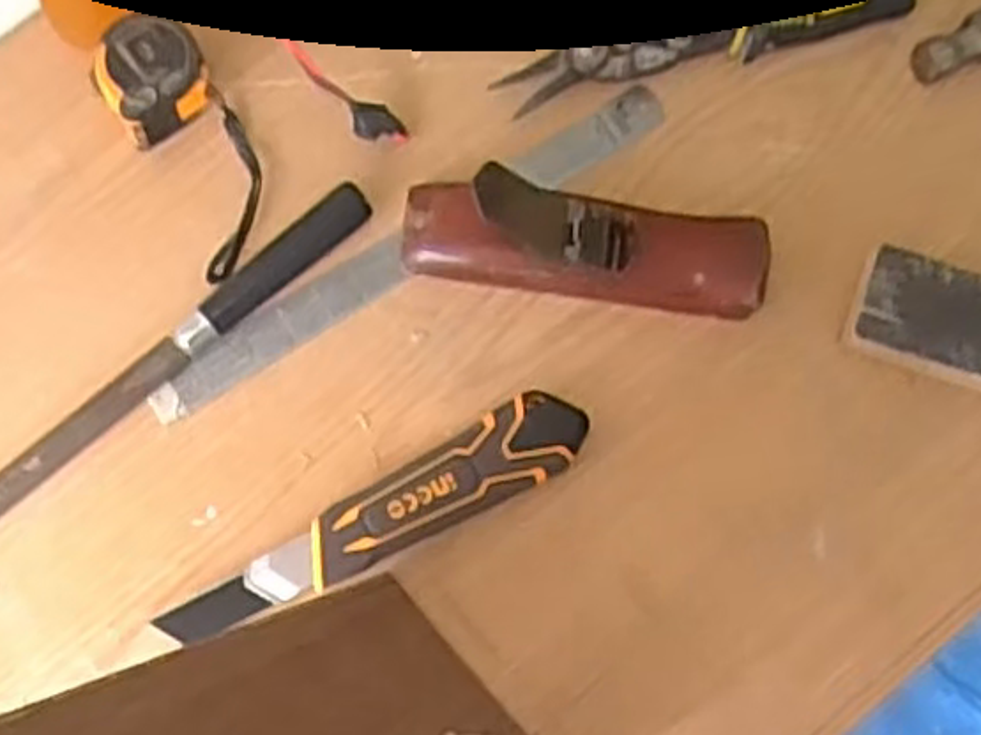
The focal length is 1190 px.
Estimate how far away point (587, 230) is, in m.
0.611
